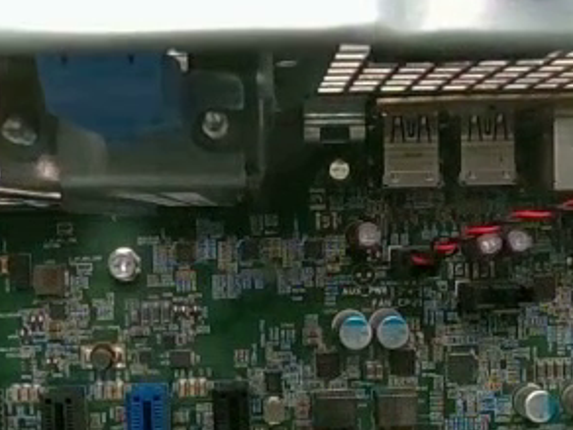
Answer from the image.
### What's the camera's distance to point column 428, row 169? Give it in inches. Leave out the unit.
7.0

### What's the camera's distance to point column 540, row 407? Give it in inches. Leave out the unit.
7.3

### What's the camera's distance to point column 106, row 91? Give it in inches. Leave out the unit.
2.7

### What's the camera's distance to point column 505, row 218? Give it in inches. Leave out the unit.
7.6

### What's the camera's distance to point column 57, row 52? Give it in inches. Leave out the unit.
1.7

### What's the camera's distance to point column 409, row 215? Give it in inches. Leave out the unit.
7.5

